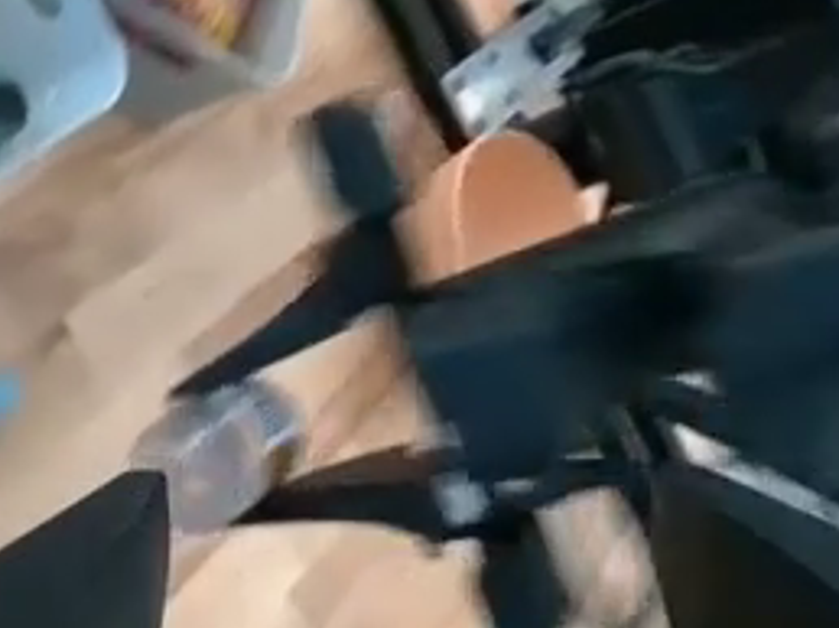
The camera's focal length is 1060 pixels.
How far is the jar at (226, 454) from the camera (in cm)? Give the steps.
True size ≈ 4.2 cm
Endpoints: (185, 398), (260, 500)
Apparent size = sqrt((260 - 185)^2 + (500 - 398)^2) = 127 px
Depth = focal length * true size / apparent size = 1060 * 4.2 / 127 = 35.1 cm
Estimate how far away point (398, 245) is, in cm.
32.5
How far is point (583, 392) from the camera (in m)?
0.277
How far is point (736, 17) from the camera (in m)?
1.052
